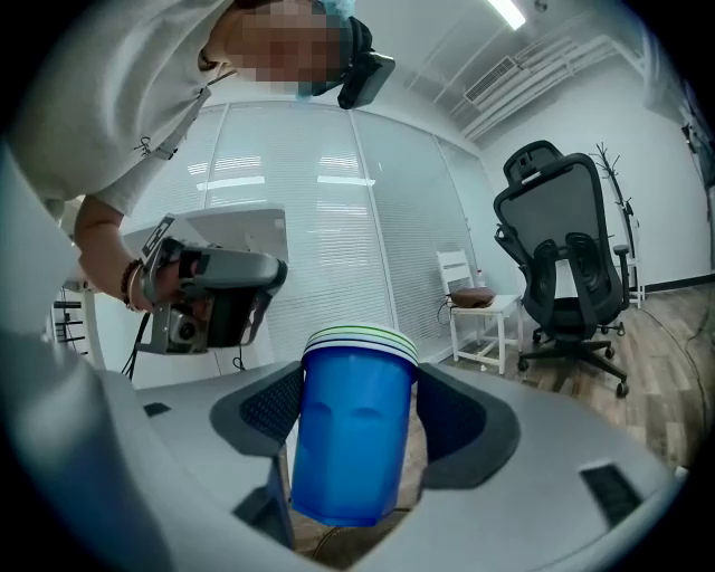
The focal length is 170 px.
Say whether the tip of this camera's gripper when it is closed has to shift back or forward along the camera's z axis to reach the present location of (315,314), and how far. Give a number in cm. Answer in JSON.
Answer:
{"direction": "forward", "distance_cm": 85.5}

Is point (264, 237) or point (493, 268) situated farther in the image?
point (493, 268)

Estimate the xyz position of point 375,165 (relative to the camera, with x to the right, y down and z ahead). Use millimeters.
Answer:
(142, -937, 1208)

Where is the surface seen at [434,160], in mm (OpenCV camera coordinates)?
(820, -1323, 1519)

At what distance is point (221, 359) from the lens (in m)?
0.740

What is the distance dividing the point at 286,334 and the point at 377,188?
1.179 meters

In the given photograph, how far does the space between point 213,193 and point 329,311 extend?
1.023 meters

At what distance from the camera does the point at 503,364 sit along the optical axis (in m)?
0.804

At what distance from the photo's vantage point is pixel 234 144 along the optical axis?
831mm

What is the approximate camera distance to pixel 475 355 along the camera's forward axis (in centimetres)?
100.8

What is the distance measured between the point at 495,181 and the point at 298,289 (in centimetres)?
316.5

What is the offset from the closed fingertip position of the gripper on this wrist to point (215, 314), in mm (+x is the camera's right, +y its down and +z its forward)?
(-128, -23, 25)

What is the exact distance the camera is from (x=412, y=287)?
1.216 metres

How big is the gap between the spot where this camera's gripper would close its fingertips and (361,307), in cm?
96.7

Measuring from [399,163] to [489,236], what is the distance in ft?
4.625

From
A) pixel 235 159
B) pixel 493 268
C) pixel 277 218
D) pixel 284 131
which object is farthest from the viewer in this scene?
pixel 493 268

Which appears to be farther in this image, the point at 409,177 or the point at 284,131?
the point at 409,177

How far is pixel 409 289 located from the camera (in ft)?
3.949

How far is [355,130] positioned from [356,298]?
1.432 meters

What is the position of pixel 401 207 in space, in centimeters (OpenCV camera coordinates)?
(34.0, -59.0, 124.9)

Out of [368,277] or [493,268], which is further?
[493,268]

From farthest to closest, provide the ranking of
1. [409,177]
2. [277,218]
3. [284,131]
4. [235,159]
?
[409,177] → [284,131] → [235,159] → [277,218]

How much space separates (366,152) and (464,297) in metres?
1.334

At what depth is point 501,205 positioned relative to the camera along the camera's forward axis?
648 millimetres

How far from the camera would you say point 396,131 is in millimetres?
1375

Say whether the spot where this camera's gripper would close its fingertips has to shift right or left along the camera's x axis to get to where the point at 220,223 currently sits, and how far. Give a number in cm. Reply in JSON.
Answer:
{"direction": "left", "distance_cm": 30.2}

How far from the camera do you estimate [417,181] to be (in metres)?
1.361
